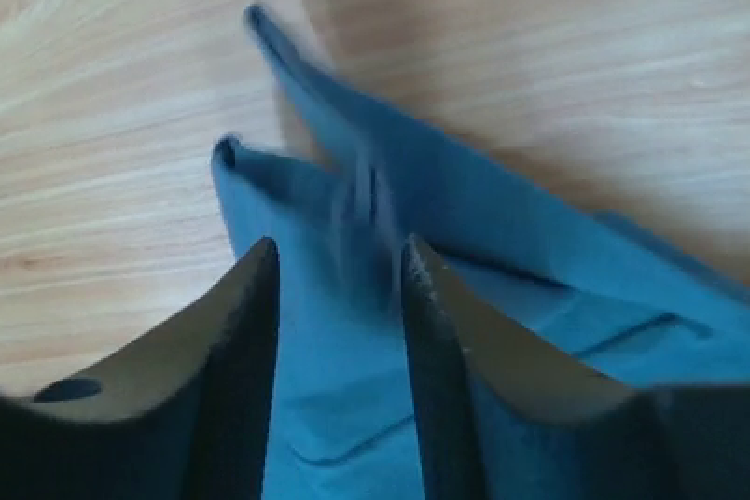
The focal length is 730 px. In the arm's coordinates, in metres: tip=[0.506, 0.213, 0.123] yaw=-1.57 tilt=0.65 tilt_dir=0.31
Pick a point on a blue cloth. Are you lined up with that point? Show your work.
Blue cloth: pixel (642, 312)
Going straight down, the gripper lands at: (405, 160)
Error right in the picture ≈ 0.077 m
Error up in the picture ≈ -0.047 m
Picture right, in the arm's axes = (cos(yaw), sin(yaw)) = (cos(-1.57), sin(-1.57)) = (0.001, -1.000)
Picture up, in the arm's axes = (-sin(yaw), cos(yaw)) = (1.000, 0.001)
Move = error right × picture right + error up × picture up = 0.077 × (0.001, -1.000) + (-0.047) × (1.000, 0.001) = (-0.047, -0.077) m
Goal = tip + move = (0.506, 0.213) + (-0.047, -0.077) = (0.459, 0.136) m
Length of the move = √((-0.047)² + (-0.077)²) = 0.090 m
Lined up (within 0.02 m)? 0.090 ≥ 0.02, so no
